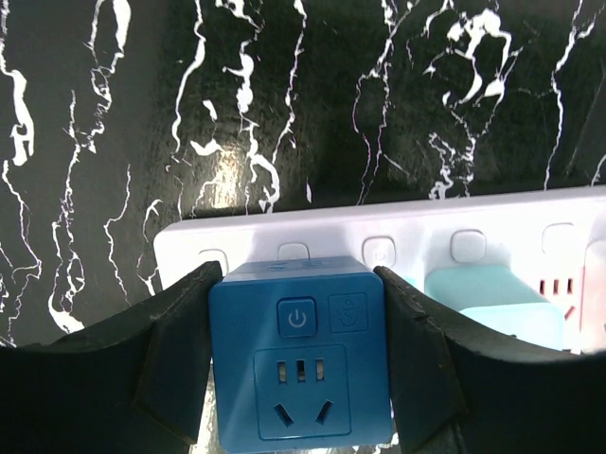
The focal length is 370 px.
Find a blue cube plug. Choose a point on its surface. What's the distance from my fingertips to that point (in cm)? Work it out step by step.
Where the fingertips would meet: at (299, 278), depth ≈ 14.9 cm
Blue cube plug: at (298, 363), depth ≈ 12.0 cm
Forward = object depth - fingertip depth = 12.0 - 14.9 = -2.9 cm
Right of the fingertips ≈ 0.0 cm
Down from the fingertips ≈ 2.4 cm
Distance = √(forward² + right² + down²) = √((-2.9)² + 0.0² + 2.4²) = 3.8 cm
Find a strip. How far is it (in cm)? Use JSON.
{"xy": [379, 236], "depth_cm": 17.6}
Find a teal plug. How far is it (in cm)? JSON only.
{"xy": [488, 303], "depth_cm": 14.1}
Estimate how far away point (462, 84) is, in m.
0.184
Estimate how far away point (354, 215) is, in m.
0.178
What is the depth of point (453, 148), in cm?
19.3
